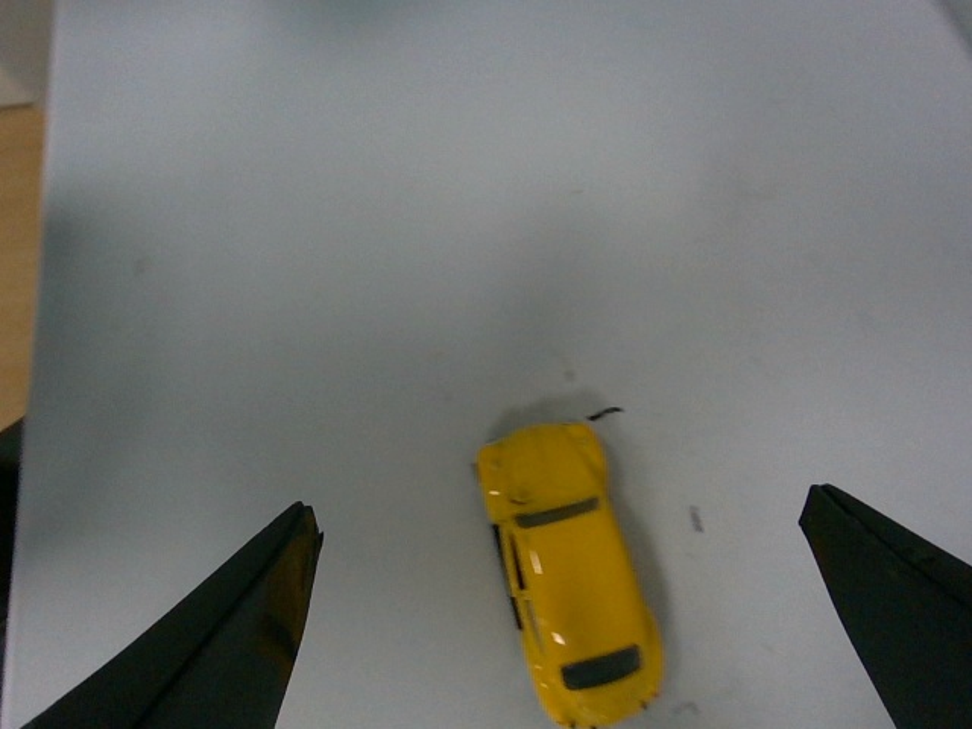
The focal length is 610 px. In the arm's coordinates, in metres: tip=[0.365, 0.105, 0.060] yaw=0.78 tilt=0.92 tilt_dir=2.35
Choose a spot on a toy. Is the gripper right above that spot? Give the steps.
Toy: at (565, 570)
Going straight down, the gripper lands at: (506, 566)
Error right in the image ≈ 0.018 m
Error up in the image ≈ -0.001 m
Image right, in the arm's axes = (cos(yaw), sin(yaw)) = (cos(0.78), sin(0.78)) = (0.711, 0.703)
Image up, in the arm's axes = (-sin(yaw), cos(yaw)) = (-0.703, 0.711)
Move = error right × image right + error up × image up = 0.018 × (0.711, 0.703) + (-0.001) × (-0.703, 0.711) = (0.014, 0.012) m
Goal = tip + move = (0.365, 0.105) + (0.014, 0.012) = (0.379, 0.117) m
Length of the move = √(0.014² + 0.012²) = 0.018 m
Lined up (within 0.02 m)? 0.018 < 0.02, so yes
